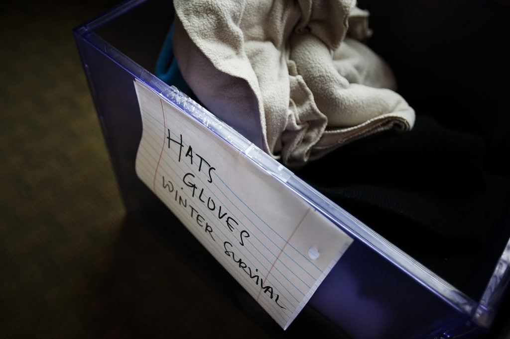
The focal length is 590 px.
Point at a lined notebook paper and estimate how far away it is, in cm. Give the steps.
Pixel: (236, 209)
Endpoints: (134, 85), (316, 289)
Size in pixels = √((316 − 134)² + (289 − 85)²) = 273 px
Actual size ≈ 20.3 cm
Depth = focal length × actual size ÷ size in pixels = 590 × 20.3 ÷ 273 = 43.9 cm
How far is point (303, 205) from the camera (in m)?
0.379
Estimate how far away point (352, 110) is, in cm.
48.7
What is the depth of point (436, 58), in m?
0.598
